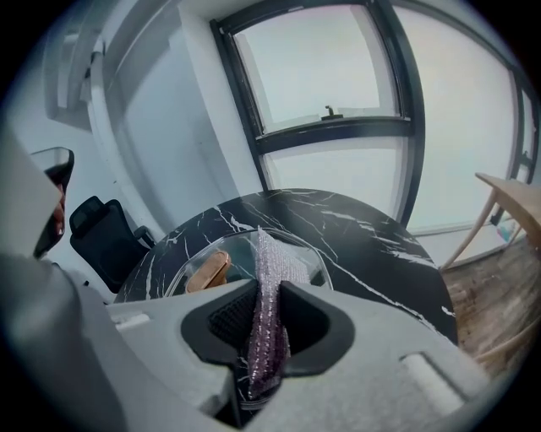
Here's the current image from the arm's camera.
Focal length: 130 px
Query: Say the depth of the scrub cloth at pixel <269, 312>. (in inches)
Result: The z-distance from the camera to the scrub cloth at pixel <269, 312> is 3.5in.
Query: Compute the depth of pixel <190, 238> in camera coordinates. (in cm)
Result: Pixel <190, 238> lies at roughly 37.3cm from the camera.
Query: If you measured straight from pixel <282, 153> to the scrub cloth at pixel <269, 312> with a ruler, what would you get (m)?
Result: The 3D distance between pixel <282, 153> and the scrub cloth at pixel <269, 312> comes to 0.794m.
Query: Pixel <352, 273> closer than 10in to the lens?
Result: yes
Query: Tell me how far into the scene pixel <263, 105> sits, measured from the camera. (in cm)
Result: From where the picture was taken, pixel <263, 105> is about 59.9cm away.
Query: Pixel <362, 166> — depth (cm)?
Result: The depth of pixel <362, 166> is 64.0cm.
